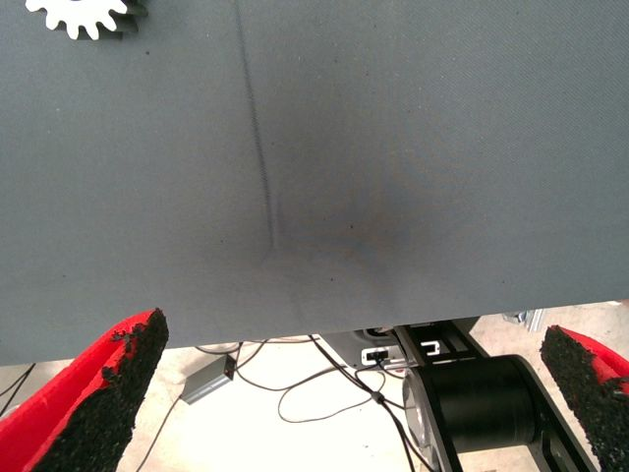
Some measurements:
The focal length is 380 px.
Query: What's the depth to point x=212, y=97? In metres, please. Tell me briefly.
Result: From the lens, point x=212, y=97 is about 0.181 m away.
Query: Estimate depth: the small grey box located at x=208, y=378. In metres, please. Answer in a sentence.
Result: From the viewpoint of this photo, the small grey box located at x=208, y=378 is 1.358 m away.
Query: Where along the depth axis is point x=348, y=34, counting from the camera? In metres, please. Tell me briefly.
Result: Looking through the camera, point x=348, y=34 is about 0.175 m away.
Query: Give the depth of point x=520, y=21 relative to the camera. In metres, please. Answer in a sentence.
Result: From where the picture was taken, point x=520, y=21 is about 0.178 m away.
